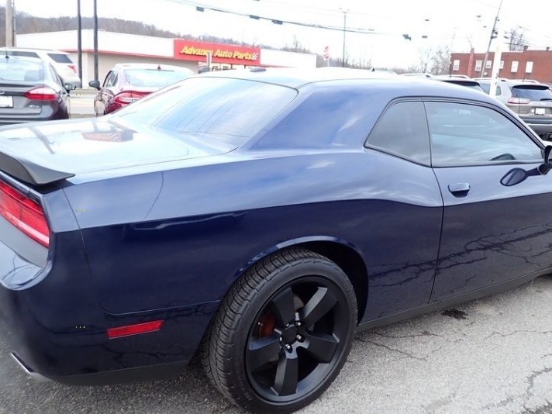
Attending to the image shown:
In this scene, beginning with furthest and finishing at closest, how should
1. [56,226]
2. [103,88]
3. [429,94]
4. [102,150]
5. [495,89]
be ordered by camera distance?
[495,89] > [103,88] > [429,94] > [102,150] > [56,226]

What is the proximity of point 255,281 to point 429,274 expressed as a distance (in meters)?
1.11

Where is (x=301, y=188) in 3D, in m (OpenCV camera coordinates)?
(0.11, -0.08, 2.25)

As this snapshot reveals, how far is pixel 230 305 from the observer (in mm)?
2124

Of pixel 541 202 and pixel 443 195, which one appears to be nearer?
pixel 443 195

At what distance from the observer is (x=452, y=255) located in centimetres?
285

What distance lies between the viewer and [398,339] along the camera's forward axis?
313 cm

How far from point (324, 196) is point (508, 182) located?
1.42m

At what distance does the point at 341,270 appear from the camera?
2388 mm

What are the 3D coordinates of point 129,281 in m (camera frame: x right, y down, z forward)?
(-0.52, 0.26, 1.88)

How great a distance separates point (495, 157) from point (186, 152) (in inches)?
76.4

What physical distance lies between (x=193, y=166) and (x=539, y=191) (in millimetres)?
2306

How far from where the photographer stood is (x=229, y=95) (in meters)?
2.94

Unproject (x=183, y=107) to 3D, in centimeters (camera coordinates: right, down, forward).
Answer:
(-53, -57, 304)

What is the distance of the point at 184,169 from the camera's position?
2.07 metres

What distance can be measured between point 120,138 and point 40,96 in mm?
5473

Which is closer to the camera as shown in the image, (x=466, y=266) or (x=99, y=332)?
(x=99, y=332)

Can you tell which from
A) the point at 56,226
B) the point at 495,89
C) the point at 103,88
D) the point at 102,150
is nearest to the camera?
the point at 56,226

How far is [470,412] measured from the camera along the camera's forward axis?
2.46 m

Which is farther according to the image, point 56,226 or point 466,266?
point 466,266

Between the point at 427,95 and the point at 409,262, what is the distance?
0.96m

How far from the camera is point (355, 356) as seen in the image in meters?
2.92

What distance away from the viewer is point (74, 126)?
299 centimetres
